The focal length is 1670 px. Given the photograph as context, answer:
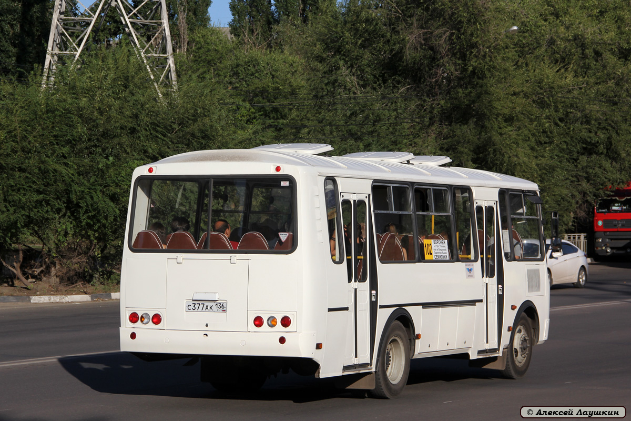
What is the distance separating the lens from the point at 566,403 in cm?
1678

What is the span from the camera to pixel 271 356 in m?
15.2

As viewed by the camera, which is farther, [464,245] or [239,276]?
[464,245]

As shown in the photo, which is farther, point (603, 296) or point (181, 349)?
point (603, 296)

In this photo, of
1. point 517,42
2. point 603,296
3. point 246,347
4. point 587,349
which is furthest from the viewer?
point 517,42

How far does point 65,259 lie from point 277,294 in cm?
2967

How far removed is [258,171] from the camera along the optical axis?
635 inches

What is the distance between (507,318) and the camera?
21531 millimetres

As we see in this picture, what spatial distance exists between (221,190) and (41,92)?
27.9 meters

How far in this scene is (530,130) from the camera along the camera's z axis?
237 feet

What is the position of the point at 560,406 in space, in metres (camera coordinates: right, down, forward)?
(2.42, 1.93, 16.52)

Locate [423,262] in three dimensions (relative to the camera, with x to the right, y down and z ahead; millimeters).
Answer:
(1214, 585, 18828)

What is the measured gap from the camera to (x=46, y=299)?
41.2 meters

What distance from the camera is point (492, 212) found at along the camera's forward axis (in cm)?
2181

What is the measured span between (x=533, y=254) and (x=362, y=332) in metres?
7.19

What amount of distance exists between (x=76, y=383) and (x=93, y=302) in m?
23.2

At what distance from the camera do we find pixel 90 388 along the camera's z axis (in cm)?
1842

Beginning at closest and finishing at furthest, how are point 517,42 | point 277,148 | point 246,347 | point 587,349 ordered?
point 246,347 < point 277,148 < point 587,349 < point 517,42

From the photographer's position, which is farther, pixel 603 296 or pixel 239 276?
pixel 603 296

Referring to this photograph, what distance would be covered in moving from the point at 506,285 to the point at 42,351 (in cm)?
708

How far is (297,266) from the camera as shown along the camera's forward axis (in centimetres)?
1527

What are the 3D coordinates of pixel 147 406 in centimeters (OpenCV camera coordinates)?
(-165, 192, 1637)

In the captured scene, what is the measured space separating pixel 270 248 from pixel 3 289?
2926cm
